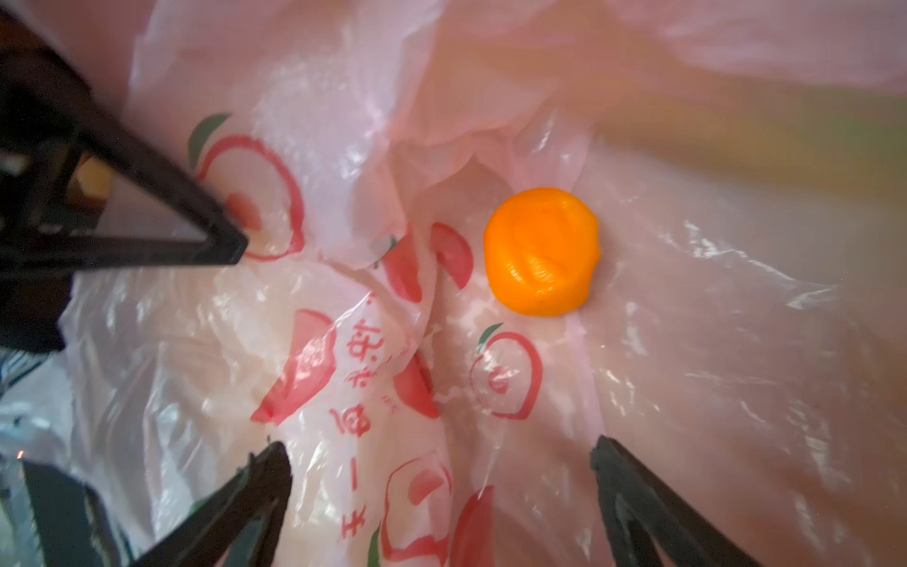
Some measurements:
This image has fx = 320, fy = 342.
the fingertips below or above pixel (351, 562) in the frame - Above
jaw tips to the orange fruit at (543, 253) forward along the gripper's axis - 11.0 cm
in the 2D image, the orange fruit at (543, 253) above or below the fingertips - Above
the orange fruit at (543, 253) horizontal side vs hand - Right
